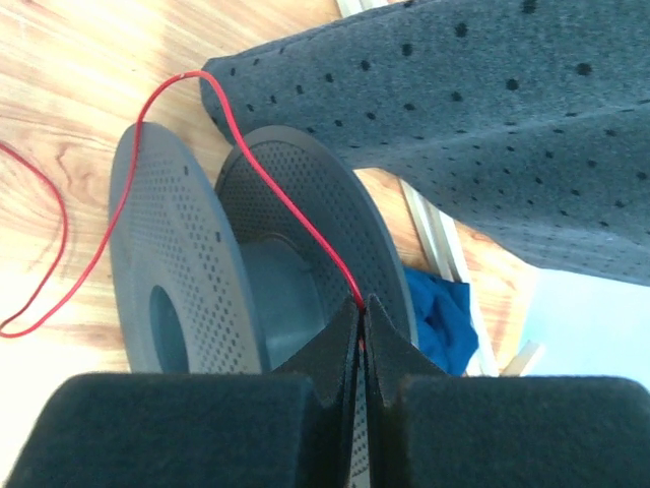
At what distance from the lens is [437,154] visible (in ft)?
0.877

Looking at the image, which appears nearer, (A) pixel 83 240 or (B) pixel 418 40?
(B) pixel 418 40

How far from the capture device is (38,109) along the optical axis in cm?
25.4

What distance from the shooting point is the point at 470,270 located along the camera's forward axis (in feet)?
1.701

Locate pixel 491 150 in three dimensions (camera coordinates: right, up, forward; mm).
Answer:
(89, 49, 227)

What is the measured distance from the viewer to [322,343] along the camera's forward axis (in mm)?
101

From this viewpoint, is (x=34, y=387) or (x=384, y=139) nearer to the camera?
(x=384, y=139)

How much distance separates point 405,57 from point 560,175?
103 mm

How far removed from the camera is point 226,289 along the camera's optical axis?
0.159 meters

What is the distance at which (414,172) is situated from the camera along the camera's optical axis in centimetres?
32.5

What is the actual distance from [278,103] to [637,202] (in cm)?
16.6

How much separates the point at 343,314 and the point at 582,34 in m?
0.098

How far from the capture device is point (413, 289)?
14.69 inches

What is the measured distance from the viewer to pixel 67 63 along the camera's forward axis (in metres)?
0.259

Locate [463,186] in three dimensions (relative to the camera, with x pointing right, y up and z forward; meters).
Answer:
(0.094, 0.039, 0.288)

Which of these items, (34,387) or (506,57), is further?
(34,387)

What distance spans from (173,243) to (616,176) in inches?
7.39
